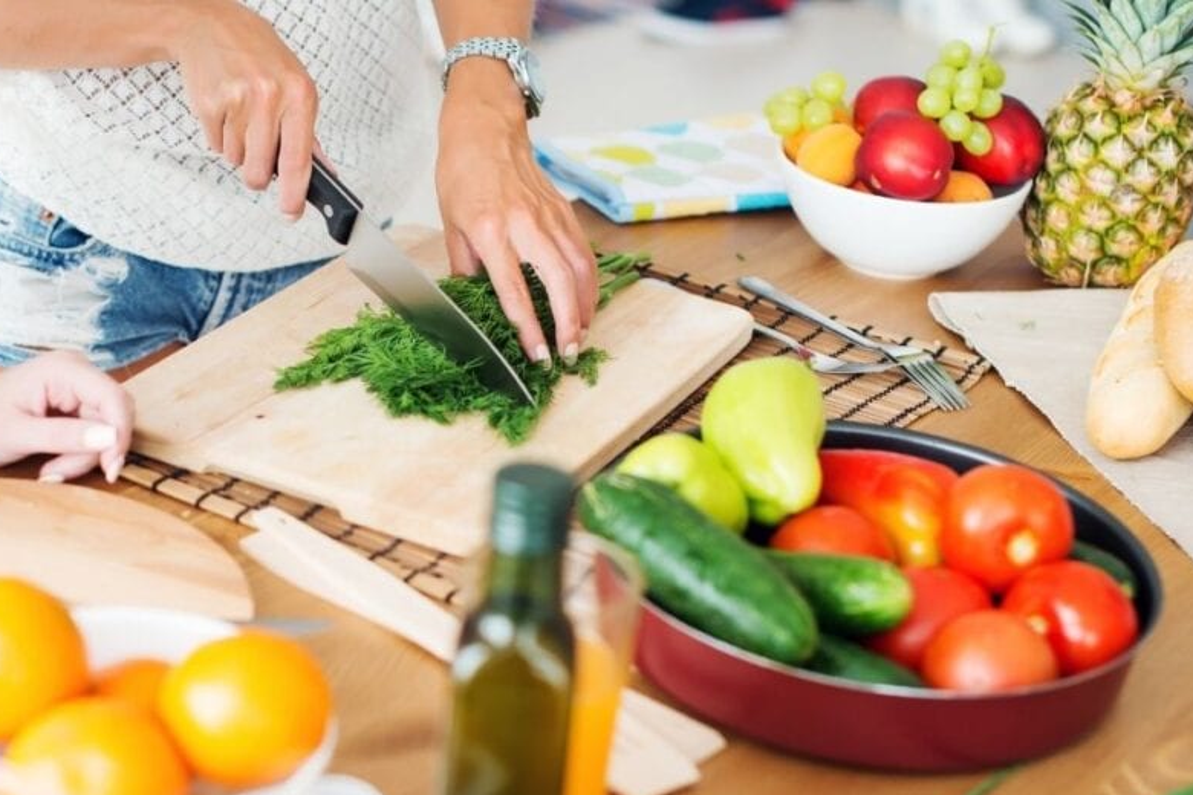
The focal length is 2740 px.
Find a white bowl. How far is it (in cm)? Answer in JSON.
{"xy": [897, 225], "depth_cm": 185.4}
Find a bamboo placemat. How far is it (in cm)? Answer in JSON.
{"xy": [447, 569], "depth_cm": 148.1}
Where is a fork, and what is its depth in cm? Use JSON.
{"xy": [893, 353], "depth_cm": 174.6}
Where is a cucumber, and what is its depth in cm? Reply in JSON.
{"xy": [699, 567], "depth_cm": 129.6}
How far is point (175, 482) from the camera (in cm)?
155.7
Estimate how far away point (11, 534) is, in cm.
145.9
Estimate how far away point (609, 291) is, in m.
1.791
